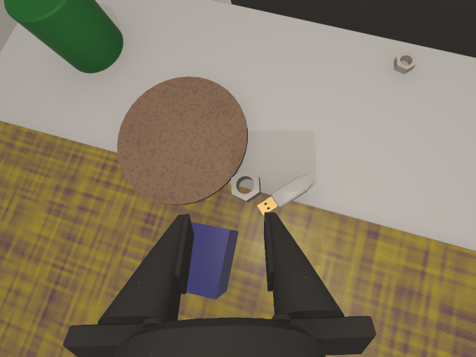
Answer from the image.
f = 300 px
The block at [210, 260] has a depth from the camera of 176 mm.
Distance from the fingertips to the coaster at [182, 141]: 113 mm.
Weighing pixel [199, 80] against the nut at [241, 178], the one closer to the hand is the nut at [241, 178].
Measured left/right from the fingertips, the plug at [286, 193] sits 35 mm to the right.
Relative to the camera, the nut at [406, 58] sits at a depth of 222 mm.
